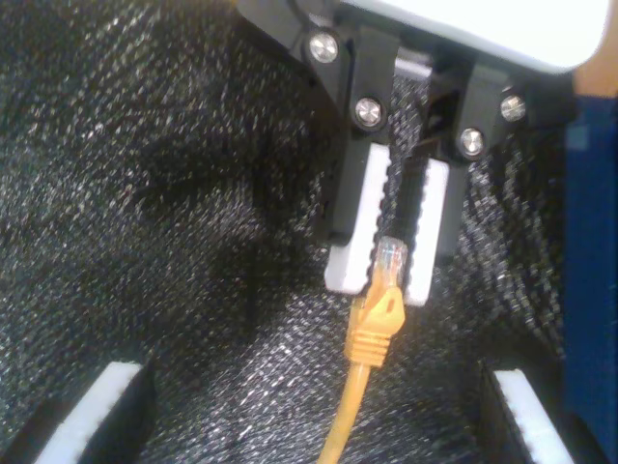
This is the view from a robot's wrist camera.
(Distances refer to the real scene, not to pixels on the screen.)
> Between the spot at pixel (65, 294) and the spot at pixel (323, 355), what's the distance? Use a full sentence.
The actual distance between the spot at pixel (65, 294) and the spot at pixel (323, 355) is close to 21.5 cm.
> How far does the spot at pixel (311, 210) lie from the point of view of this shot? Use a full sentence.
In camera coordinates, the spot at pixel (311, 210) has a depth of 50.4 cm.
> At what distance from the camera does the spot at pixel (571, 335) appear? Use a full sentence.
From the viewpoint of this photo, the spot at pixel (571, 335) is 53.6 cm away.
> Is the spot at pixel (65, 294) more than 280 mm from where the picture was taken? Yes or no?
yes
